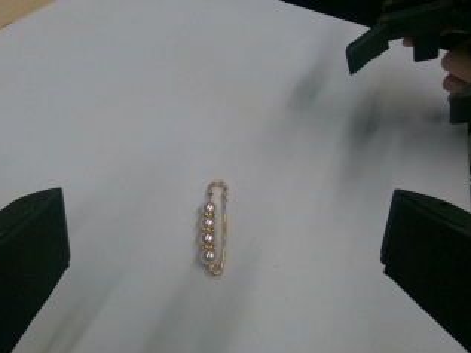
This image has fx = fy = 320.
Please report the distance between the lens and the pin. A rough figure will do. Roughly 23 cm from the viewpoint.
Let's figure out how wide the pin is. A rough figure will do. Approximately 2 cm.
